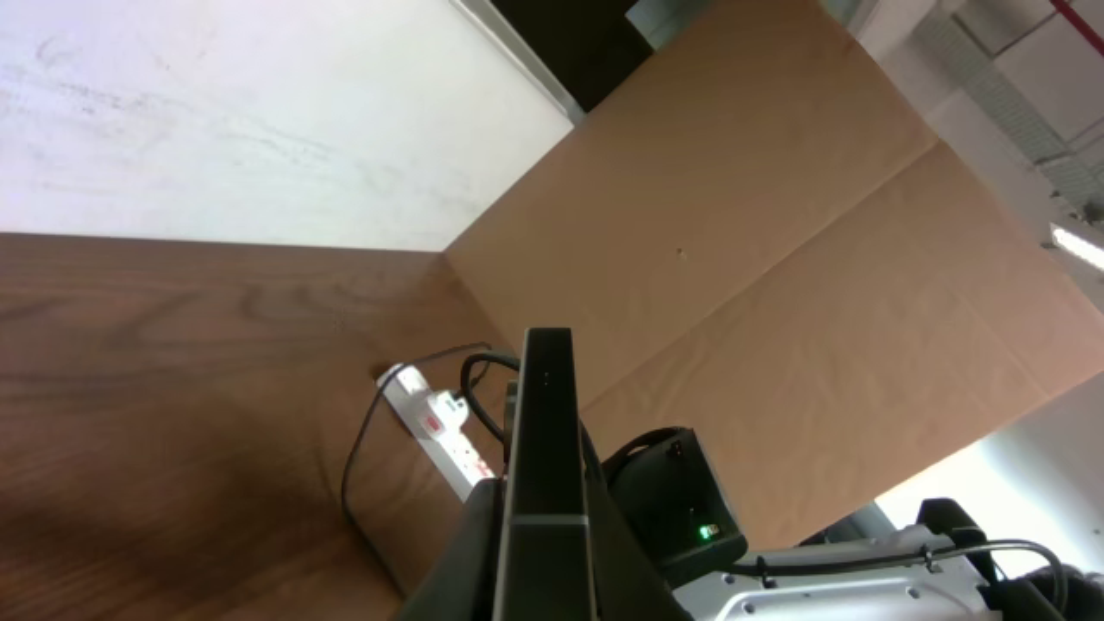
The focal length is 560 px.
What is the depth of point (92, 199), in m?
0.45
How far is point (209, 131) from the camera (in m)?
0.47
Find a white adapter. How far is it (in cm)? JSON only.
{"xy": [432, 413], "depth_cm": 64.2}
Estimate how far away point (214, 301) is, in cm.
55.1
